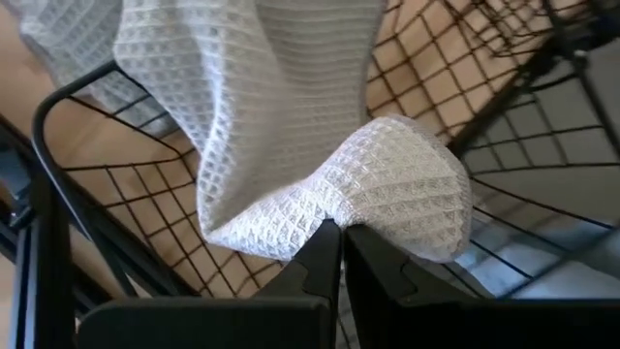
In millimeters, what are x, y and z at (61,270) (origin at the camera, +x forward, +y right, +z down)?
(184, -149, 55)

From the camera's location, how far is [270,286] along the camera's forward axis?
0.061m

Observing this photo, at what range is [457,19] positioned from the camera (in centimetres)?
29.9

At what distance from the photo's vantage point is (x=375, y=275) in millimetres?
67

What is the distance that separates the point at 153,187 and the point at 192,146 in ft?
0.167

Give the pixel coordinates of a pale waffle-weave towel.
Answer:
(290, 126)

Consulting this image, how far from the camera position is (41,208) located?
21.6 centimetres

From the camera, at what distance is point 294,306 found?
34mm

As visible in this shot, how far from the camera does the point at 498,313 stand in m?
0.035

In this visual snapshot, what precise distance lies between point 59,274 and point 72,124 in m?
0.158

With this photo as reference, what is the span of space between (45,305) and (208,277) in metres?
0.141

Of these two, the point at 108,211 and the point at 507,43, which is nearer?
the point at 108,211

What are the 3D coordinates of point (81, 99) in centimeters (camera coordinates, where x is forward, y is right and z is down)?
(27.6, -20.5, -7.0)

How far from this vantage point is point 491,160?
1.024ft

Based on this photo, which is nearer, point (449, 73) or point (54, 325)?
point (54, 325)

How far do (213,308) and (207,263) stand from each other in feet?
0.917

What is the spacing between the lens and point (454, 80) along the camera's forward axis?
0.303 meters

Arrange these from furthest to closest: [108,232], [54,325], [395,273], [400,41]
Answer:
1. [400,41]
2. [108,232]
3. [54,325]
4. [395,273]
